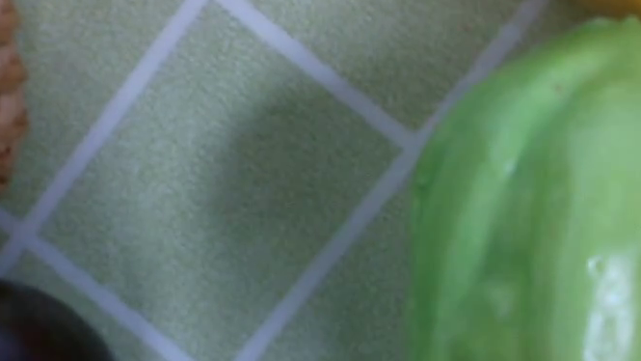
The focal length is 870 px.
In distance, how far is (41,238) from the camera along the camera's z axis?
0.13m

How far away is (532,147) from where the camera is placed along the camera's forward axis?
0.09 meters

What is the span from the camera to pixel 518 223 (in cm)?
8.8

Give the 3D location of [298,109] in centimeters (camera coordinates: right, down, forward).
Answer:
(-0.3, -1.0, 13.1)

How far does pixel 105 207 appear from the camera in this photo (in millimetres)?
132

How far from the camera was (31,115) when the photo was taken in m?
0.13

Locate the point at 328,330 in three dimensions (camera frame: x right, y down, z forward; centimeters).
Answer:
(0.1, 2.2, 12.9)

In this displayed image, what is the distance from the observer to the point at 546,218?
86 millimetres

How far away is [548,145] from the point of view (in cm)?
8.8

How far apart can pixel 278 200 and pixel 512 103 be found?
0.05 m

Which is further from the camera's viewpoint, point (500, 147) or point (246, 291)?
point (246, 291)

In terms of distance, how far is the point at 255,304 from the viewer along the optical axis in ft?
0.43

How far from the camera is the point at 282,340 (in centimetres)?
13.0

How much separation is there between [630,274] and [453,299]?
0.02m

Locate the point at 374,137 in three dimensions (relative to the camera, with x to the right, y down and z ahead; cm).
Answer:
(0.8, -0.6, 13.0)

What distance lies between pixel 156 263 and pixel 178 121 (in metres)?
0.02

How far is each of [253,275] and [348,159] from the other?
0.02m

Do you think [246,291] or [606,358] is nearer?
[606,358]

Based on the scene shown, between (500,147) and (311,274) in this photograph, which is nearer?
(500,147)

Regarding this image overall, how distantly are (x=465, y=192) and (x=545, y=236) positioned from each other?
10 mm
